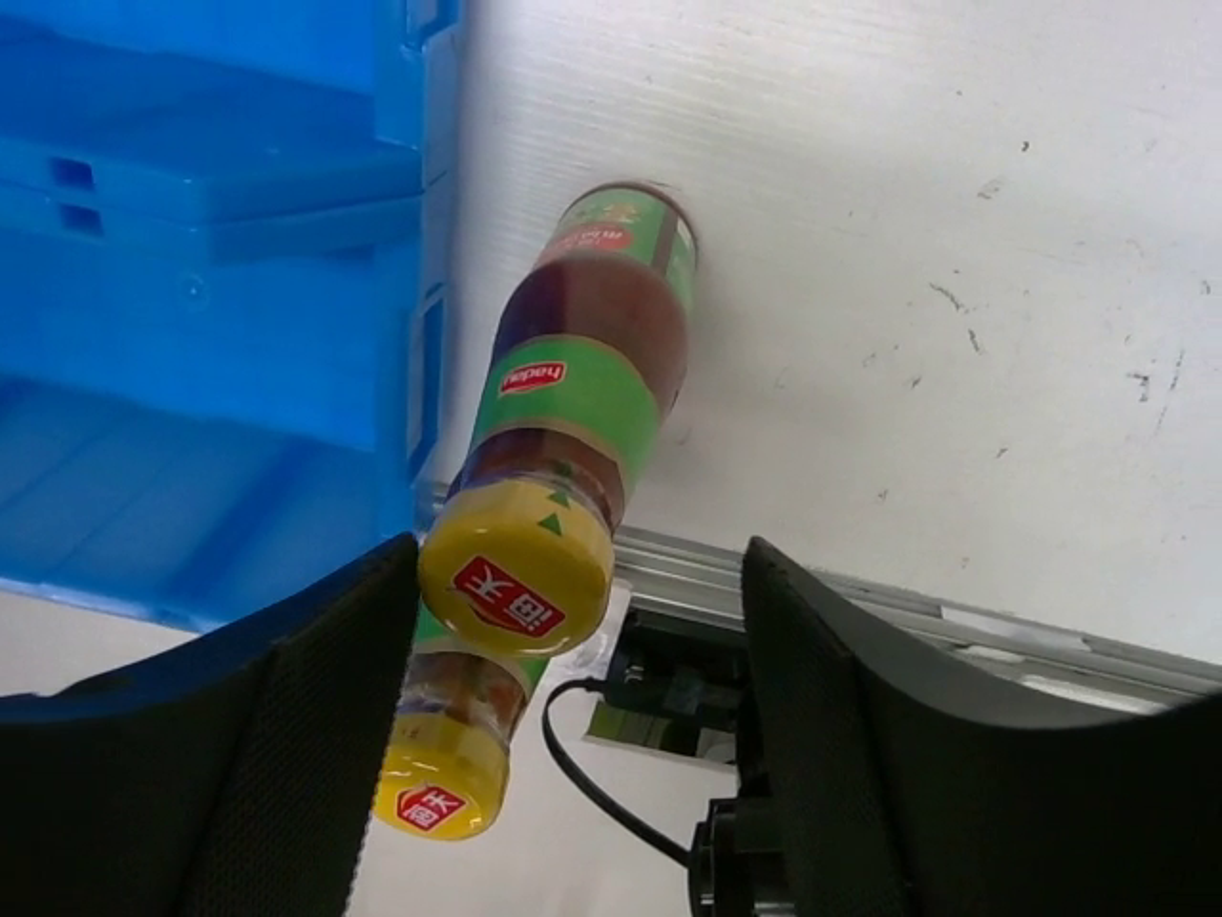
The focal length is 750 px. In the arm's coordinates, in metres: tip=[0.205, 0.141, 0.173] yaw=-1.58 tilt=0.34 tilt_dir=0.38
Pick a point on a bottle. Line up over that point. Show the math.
Bottle: pixel (587, 367)
Going straight down, the gripper lands at: (579, 552)
Gap right in the image: about -0.003 m
Gap up in the image: about 0.027 m
Image right, in the arm's axes = (cos(yaw), sin(yaw)) = (cos(-1.58), sin(-1.58)) = (-0.009, -1.000)
Image up, in the arm's axes = (-sin(yaw), cos(yaw)) = (1.000, -0.009)
Move = gap right * image right + gap up * image up = -0.003 * (-0.009, -1.000) + 0.027 * (1.000, -0.009) = (0.027, 0.003) m
New position = tip + move = (0.205, 0.141) + (0.027, 0.003) = (0.232, 0.144) m
Distance to move = sqrt(0.027^2 + 0.003^2) = 0.027 m
Lined up before moving (within 0.02 m)? 0.027 >= 0.02, so no
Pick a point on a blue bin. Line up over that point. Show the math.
Blue bin: pixel (226, 170)
Going straight down, the gripper lands at: (579, 552)
Gap right in the image: about -0.098 m
Gap up in the image: about 0.057 m
Image right, in the arm's axes = (cos(yaw), sin(yaw)) = (cos(-1.58), sin(-1.58)) = (-0.009, -1.000)
Image up, in the arm's axes = (-sin(yaw), cos(yaw)) = (1.000, -0.009)
Move = gap right * image right + gap up * image up = -0.098 * (-0.009, -1.000) + 0.057 * (1.000, -0.009) = (0.058, 0.097) m
New position = tip + move = (0.205, 0.141) + (0.058, 0.097) = (0.263, 0.238) m
Distance to move = sqrt(0.058^2 + 0.097^2) = 0.113 m
Lined up before moving (within 0.02 m)? 0.113 >= 0.02, so no
